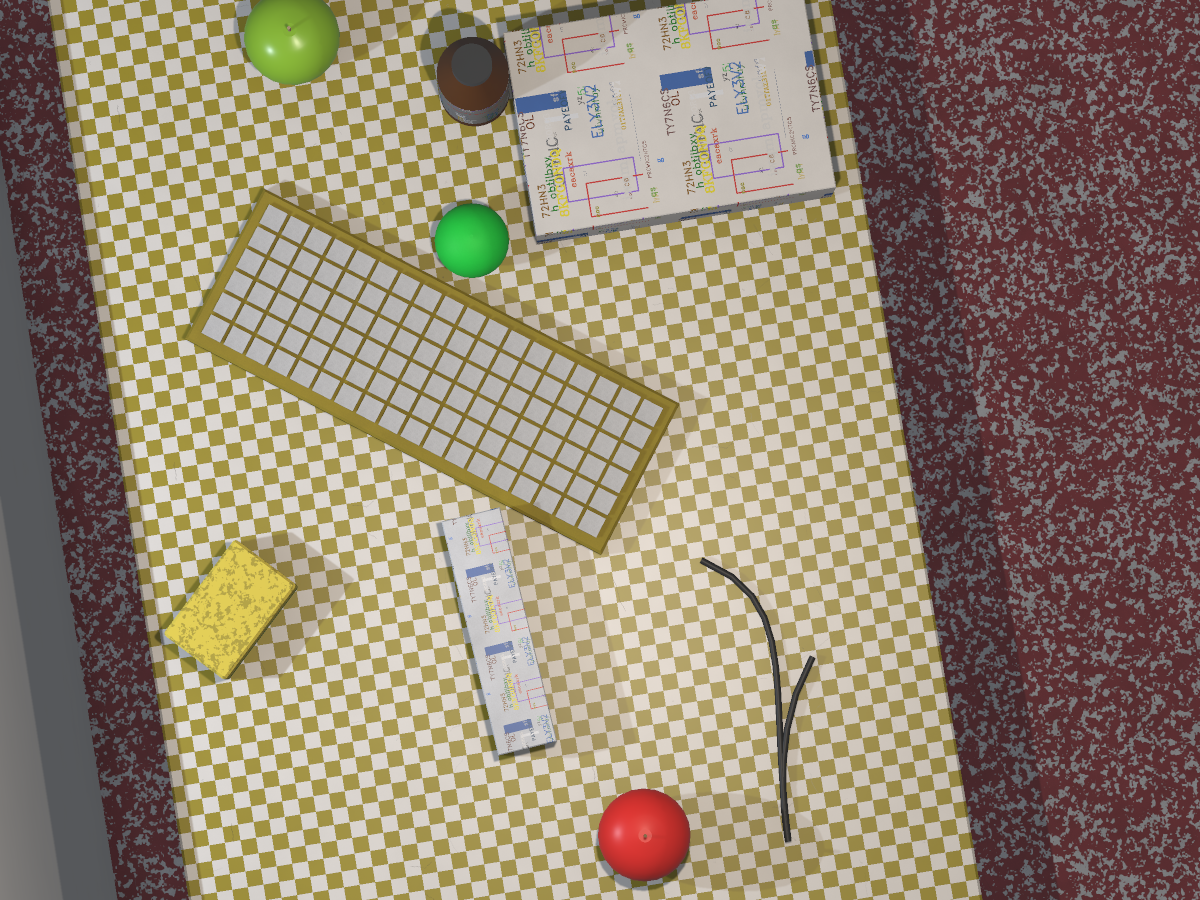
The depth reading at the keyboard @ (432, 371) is 11.5 feet.
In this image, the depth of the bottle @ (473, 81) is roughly 11.1 feet.
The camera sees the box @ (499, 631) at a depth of 11.4 feet.
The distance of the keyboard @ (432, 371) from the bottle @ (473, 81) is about 0.8 feet.
